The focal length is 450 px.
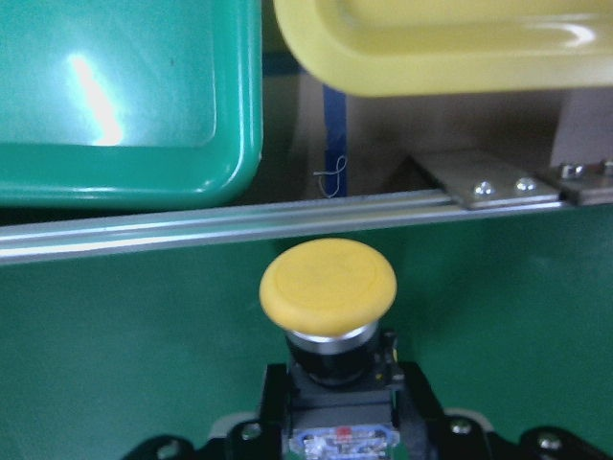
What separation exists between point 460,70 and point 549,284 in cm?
8.4

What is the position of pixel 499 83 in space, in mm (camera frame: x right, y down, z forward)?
(72, -55, 168)

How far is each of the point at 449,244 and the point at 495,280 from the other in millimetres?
23

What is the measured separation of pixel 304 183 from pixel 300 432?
12.5 centimetres

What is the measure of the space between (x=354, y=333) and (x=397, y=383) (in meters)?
0.02

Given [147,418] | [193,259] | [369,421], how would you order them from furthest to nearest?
[147,418] → [193,259] → [369,421]

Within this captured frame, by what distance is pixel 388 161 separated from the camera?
21.0 centimetres

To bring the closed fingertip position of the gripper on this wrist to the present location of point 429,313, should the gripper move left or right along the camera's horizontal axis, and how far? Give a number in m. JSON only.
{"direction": "right", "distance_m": 0.032}

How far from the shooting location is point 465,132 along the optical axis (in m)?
0.21

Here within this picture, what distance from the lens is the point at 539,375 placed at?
17.5 cm

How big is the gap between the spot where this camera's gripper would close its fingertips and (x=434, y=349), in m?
0.04

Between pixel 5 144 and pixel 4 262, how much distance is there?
0.242 feet

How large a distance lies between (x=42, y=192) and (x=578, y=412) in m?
0.24

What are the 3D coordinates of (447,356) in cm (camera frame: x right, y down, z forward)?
(5.3, 4.8, 17.0)

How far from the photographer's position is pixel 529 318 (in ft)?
0.54

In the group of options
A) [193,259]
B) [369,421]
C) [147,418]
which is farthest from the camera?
[147,418]

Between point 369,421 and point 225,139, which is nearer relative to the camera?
point 369,421

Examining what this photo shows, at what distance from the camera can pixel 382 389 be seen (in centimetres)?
13.5

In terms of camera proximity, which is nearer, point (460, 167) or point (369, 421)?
point (369, 421)

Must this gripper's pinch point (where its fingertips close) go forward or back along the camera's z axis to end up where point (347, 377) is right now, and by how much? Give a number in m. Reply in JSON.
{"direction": "back", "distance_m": 0.026}

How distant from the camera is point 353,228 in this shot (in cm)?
14.7

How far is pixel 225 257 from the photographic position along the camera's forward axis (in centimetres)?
14.9

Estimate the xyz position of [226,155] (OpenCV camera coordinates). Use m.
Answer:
(-0.033, -0.030, 0.179)

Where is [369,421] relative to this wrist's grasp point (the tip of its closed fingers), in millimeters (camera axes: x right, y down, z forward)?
(5, -4, -36)

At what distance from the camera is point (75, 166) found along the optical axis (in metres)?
0.19

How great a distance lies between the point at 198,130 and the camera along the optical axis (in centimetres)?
19.3

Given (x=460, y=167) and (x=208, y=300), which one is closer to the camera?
(x=208, y=300)
